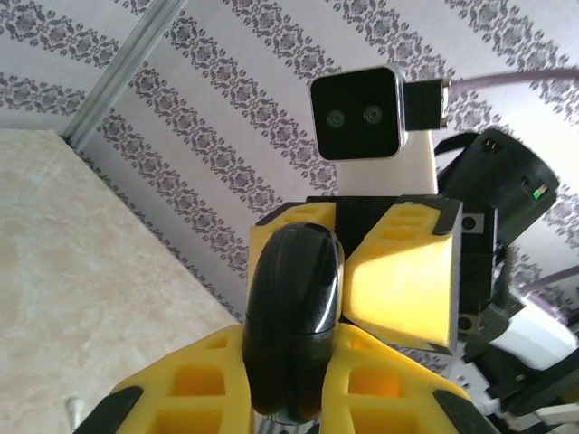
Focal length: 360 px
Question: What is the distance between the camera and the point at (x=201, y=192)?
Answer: 0.798m

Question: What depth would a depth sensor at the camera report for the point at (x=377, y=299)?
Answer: 0.100m

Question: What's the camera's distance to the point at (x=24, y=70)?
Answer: 0.616m

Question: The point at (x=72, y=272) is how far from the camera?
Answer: 0.538m

